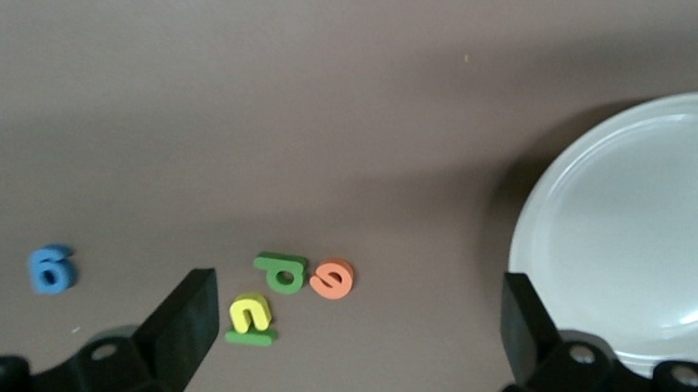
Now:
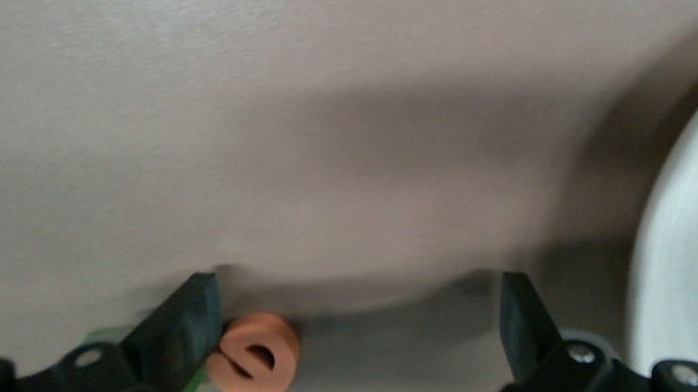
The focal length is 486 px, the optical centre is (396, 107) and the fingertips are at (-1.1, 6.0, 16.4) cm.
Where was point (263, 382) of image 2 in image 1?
[337, 289]
